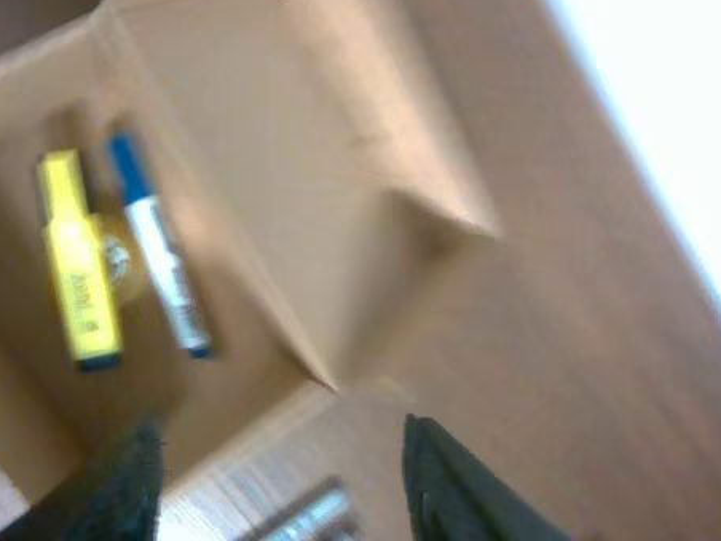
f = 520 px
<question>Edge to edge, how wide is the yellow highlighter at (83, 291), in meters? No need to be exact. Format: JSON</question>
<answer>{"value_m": 0.03}</answer>
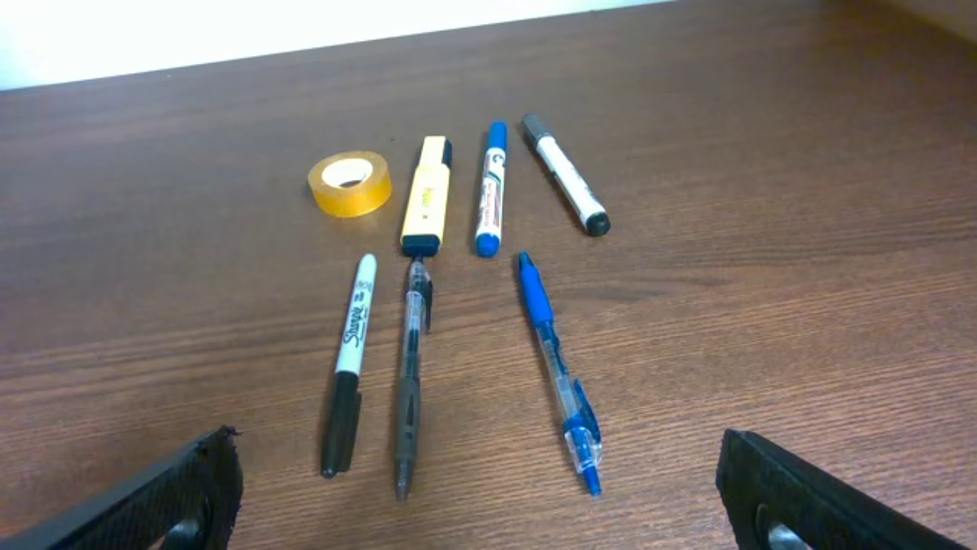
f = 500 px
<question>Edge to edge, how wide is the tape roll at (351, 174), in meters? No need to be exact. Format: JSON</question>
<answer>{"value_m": 0.05}</answer>
